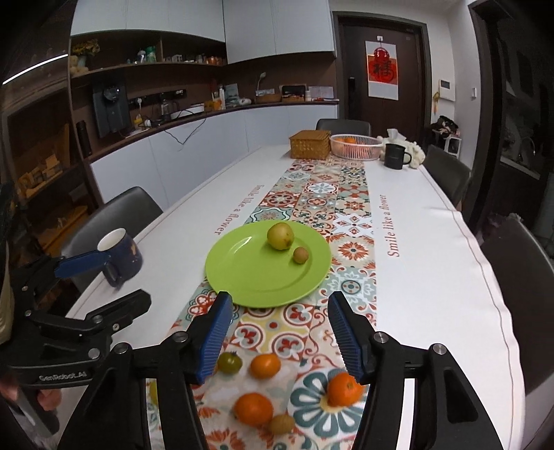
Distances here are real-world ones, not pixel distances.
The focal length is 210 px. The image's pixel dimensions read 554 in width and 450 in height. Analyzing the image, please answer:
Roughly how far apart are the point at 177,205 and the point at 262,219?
0.308 meters

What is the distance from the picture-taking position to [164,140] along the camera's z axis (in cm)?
101.2

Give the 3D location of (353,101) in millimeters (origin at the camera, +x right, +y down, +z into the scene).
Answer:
(762, -1422, 1795)

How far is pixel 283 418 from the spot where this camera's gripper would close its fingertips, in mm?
145

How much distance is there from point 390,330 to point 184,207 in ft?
1.970

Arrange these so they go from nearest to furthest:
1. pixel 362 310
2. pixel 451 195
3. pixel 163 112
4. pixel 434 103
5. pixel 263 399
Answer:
pixel 263 399 → pixel 362 310 → pixel 451 195 → pixel 163 112 → pixel 434 103

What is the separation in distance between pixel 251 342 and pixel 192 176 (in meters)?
1.314

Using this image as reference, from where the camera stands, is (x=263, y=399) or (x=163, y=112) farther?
(x=163, y=112)

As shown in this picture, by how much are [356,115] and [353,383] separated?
2353mm

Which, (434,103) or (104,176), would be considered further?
(434,103)

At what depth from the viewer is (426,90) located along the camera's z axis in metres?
1.314

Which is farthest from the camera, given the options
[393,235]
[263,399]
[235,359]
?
[393,235]

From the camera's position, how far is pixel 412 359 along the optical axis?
6.4 cm

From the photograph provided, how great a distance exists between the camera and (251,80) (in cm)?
177.6

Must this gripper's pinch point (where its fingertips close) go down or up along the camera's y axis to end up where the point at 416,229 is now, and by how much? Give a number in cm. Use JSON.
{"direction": "up", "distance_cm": 5.7}

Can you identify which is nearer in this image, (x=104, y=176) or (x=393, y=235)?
(x=393, y=235)

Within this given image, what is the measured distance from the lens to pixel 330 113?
5.221 ft

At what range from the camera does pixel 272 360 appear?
0.688 ft

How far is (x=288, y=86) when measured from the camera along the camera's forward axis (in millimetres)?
1702

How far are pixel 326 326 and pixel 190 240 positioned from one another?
0.341 meters

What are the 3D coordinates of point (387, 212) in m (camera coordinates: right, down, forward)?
(0.266, -0.065, 0.481)

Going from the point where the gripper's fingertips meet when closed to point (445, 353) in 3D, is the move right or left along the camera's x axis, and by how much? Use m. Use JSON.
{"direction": "right", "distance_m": 0.067}

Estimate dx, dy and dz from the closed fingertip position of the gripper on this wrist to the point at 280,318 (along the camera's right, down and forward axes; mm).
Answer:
(-1, 75, 153)

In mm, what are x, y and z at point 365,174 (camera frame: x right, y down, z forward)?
(299, -225, 689)

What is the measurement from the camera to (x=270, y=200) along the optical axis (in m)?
0.567

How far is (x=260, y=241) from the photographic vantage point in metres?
0.416

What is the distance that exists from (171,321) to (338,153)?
87.5 centimetres
